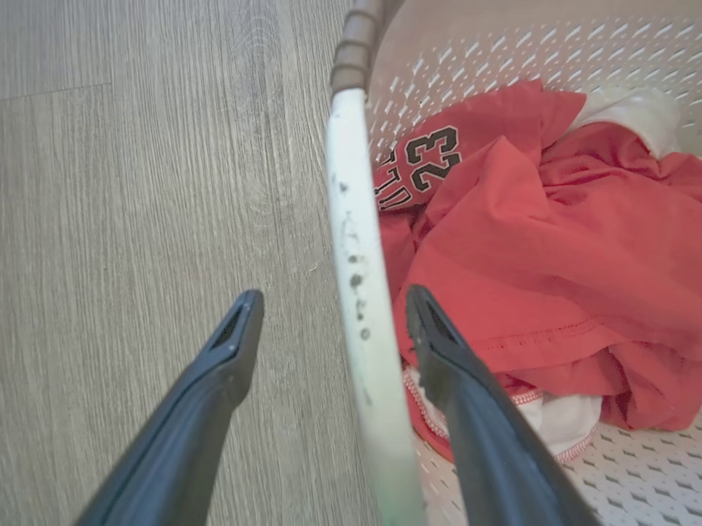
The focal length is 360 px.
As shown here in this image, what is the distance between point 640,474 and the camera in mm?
164

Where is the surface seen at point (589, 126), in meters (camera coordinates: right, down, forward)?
(0.135, -0.077, 0.198)

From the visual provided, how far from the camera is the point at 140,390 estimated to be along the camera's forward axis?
0.747 ft

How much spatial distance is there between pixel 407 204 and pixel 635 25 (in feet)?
0.483

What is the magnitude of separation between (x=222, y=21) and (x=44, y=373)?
28.0 cm

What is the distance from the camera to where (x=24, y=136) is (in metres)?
0.238

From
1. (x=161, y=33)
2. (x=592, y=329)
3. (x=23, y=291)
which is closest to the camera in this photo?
(x=592, y=329)

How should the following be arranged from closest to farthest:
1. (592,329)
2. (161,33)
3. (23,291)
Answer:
(592,329), (23,291), (161,33)

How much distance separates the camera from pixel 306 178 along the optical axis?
0.257 meters

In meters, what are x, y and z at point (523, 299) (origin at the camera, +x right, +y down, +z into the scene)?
(0.080, 0.017, 0.166)

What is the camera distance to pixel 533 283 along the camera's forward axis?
0.165m

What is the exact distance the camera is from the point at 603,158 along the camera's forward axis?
0.675 feet

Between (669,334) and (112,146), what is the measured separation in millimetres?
344

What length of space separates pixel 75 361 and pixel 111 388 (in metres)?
0.029

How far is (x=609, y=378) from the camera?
17.7 centimetres

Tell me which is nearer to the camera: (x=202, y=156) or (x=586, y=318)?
(x=586, y=318)

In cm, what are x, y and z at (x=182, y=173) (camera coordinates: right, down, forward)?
(-12.0, -6.4, 24.8)

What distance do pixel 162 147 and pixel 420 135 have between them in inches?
7.15

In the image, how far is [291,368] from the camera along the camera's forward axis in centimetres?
24.2

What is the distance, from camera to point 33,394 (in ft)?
0.726

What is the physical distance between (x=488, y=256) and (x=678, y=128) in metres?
0.185

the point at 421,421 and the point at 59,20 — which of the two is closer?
the point at 421,421

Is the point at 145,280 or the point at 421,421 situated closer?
the point at 421,421
